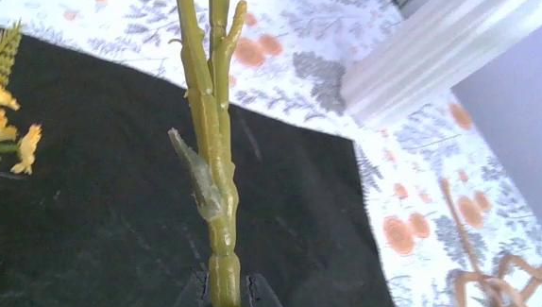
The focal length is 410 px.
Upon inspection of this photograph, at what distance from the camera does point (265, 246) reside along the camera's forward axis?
0.32 m

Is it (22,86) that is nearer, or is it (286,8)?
(22,86)

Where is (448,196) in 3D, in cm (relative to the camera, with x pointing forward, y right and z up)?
(50.8, 20.6, -5.0)

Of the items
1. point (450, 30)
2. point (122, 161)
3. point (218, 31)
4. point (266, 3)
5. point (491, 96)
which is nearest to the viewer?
point (218, 31)

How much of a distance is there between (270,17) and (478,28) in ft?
0.71

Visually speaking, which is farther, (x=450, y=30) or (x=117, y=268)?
(x=450, y=30)

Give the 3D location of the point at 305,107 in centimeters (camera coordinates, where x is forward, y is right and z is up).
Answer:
(43.8, 3.5, 4.9)

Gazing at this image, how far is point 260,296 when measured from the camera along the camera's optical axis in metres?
0.08

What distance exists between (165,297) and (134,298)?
0.02 m

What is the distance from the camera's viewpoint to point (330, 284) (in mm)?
331

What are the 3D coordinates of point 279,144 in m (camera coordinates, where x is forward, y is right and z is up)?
(0.384, 0.006, 0.008)

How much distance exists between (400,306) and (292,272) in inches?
4.76

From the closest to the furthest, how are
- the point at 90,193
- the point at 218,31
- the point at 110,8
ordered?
the point at 218,31
the point at 90,193
the point at 110,8

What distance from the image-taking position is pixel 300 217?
0.35m

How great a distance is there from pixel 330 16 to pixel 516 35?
245 millimetres

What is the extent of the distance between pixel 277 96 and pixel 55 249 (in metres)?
0.26

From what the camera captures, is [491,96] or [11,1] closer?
[11,1]

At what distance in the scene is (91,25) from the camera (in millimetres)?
328

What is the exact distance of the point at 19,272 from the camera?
21.5 centimetres

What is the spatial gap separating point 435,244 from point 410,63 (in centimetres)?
18.8

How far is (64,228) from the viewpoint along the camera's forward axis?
0.788 ft

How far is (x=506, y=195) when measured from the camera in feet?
1.94

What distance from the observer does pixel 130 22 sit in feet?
1.16
